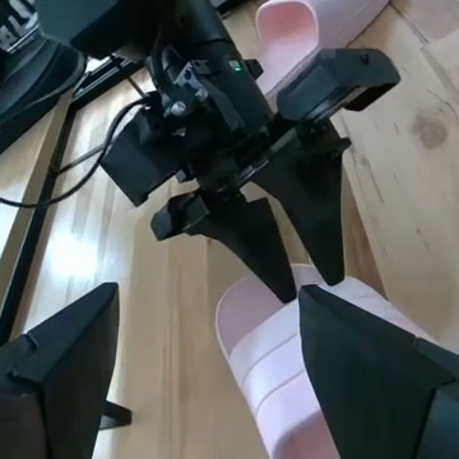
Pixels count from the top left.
Q: Could you estimate how far the pink slide near 304,26 is from the fingertips of the gripper? Roughly is fine.
A: 0.40 m
